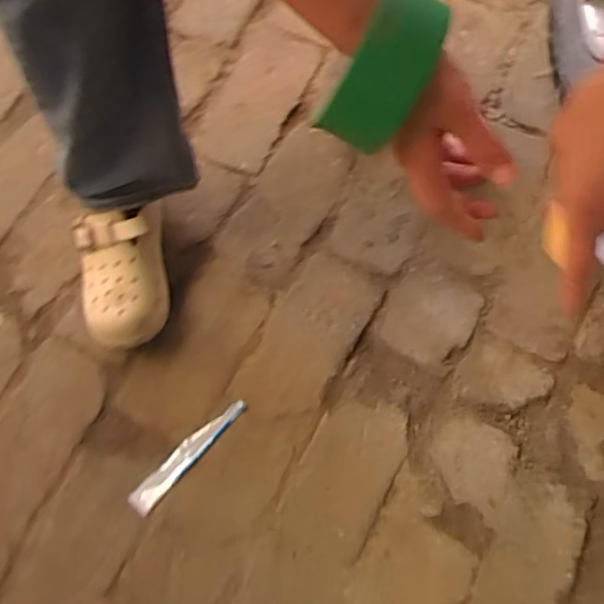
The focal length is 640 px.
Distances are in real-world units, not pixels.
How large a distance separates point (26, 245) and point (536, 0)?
83.6cm

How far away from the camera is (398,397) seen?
0.803m

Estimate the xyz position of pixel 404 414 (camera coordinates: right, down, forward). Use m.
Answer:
(0.129, 0.141, 0.797)

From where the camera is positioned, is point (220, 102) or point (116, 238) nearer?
point (116, 238)

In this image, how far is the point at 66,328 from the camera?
0.835 meters

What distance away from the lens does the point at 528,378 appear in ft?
2.649

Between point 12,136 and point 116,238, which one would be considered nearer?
point 116,238

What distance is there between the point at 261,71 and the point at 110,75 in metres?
0.351

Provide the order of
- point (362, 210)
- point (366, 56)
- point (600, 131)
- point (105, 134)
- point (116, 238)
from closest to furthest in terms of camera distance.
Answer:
point (600, 131) → point (366, 56) → point (105, 134) → point (116, 238) → point (362, 210)

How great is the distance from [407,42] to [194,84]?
634 mm

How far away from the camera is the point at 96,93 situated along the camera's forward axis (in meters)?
0.649

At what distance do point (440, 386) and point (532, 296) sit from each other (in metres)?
0.177

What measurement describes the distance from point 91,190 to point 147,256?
0.112m

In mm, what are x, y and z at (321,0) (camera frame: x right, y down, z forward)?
(11, -170, 360)

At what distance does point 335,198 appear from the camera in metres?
0.882

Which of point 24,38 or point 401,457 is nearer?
point 24,38

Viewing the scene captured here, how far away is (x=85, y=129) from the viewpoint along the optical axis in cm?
67.4

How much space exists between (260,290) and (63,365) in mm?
274

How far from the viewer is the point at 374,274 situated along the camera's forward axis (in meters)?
0.848

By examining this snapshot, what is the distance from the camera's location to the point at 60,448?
31.73 inches

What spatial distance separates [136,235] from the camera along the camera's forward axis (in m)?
0.789

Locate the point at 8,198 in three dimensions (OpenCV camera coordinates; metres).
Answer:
(-0.417, -0.147, 0.905)

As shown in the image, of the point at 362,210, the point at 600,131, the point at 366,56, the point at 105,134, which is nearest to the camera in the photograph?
the point at 600,131
